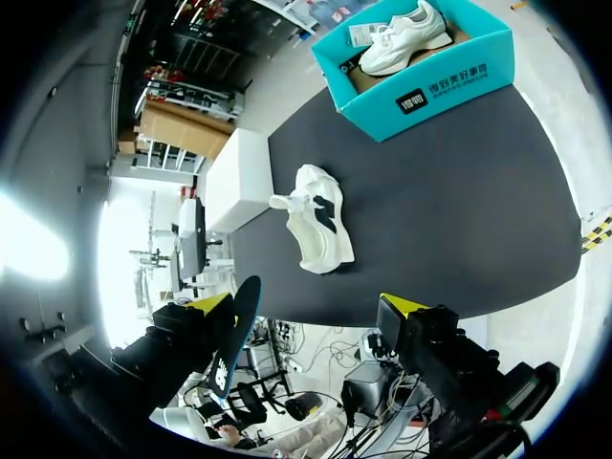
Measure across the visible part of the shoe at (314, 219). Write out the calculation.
Physical size ~ 13.3 cm
Edge pixels: (291, 231), (340, 207)
Size in pixels = sqrt((340 - 291)**2 + (231 - 207)**2) = 55 px
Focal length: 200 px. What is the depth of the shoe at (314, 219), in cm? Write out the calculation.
Depth = focal length * physical size / size in pixels = 200 * 13.3 / 55 = 48.4 cm
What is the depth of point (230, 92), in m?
2.914
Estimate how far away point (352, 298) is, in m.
0.458
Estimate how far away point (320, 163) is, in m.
0.555
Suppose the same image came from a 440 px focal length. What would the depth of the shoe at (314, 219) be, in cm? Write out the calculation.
Depth = focal length * physical size / size in pixels = 440 * 13.3 / 55 = 106.4 cm
